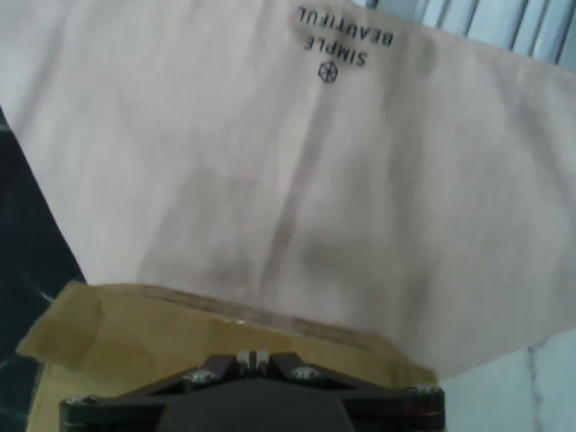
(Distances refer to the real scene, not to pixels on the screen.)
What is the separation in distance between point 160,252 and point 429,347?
0.739 ft

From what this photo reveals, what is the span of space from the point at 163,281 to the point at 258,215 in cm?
9.2

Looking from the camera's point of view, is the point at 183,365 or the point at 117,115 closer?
the point at 183,365

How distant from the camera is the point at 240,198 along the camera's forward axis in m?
0.44

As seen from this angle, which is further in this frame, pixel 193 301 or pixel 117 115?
pixel 117 115

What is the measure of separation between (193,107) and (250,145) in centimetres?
5.7

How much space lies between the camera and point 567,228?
0.45 m

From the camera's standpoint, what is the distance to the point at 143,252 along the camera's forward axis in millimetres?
431

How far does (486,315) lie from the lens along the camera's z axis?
43.8 centimetres

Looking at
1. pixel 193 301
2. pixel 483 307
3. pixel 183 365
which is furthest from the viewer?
pixel 483 307

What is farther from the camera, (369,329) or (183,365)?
(369,329)

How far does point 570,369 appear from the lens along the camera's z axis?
0.44 m

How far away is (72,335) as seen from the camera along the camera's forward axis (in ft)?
0.87

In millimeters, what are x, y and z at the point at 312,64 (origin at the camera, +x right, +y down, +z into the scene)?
(20, -126, 449)

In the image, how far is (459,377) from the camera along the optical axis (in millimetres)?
432

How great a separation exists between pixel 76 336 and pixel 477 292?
1.010ft

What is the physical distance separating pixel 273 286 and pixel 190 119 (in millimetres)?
152

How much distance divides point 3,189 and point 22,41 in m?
0.12

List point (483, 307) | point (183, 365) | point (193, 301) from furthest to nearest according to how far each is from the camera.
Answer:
1. point (483, 307)
2. point (193, 301)
3. point (183, 365)

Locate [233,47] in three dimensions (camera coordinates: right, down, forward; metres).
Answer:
(-0.045, -0.140, 0.448)

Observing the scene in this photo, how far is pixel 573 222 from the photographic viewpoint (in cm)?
44.7

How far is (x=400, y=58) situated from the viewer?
452 millimetres

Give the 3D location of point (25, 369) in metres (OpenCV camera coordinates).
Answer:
(-0.205, 0.120, 0.419)
